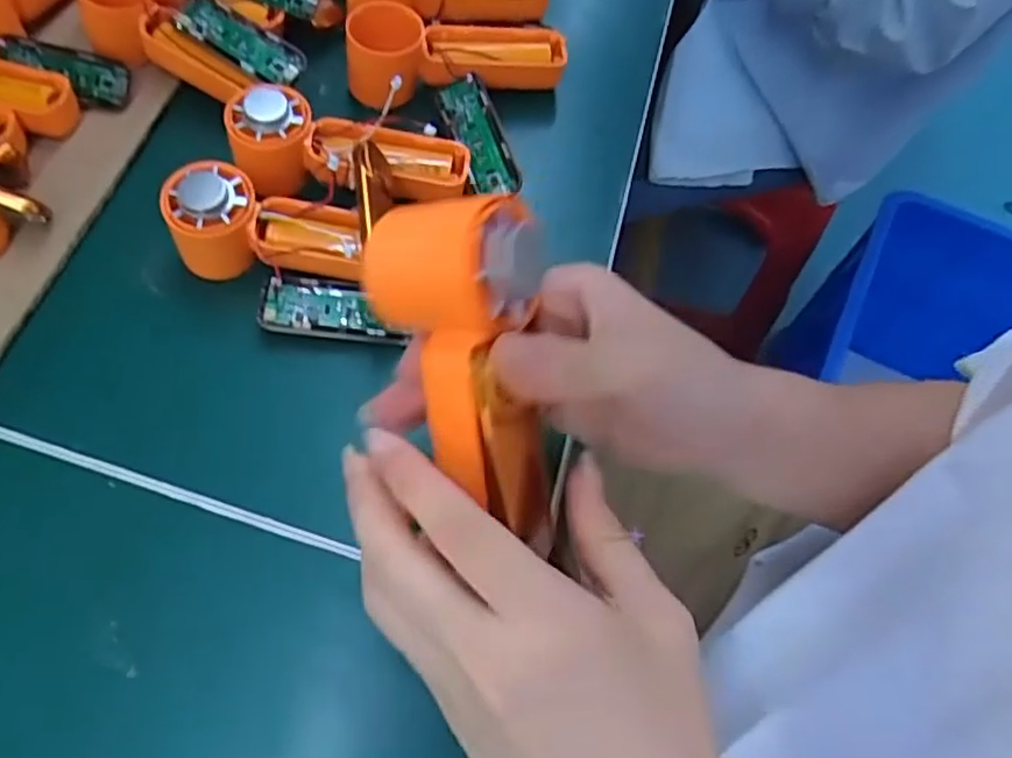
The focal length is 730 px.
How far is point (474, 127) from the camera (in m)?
0.42
